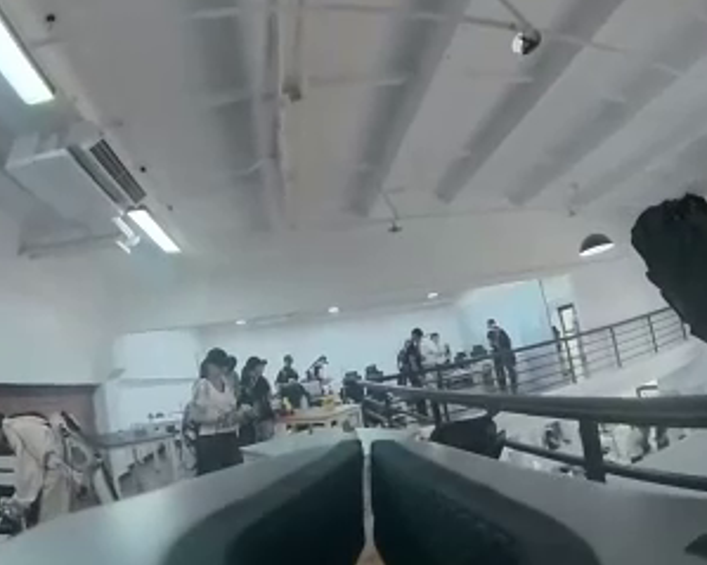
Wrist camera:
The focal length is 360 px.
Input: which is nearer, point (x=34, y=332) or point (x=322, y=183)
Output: Point (x=34, y=332).
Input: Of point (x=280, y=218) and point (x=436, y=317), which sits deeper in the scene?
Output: Point (x=436, y=317).
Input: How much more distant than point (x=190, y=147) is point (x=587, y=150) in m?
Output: About 1.07 metres.
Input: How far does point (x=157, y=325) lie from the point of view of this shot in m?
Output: About 4.58 metres.
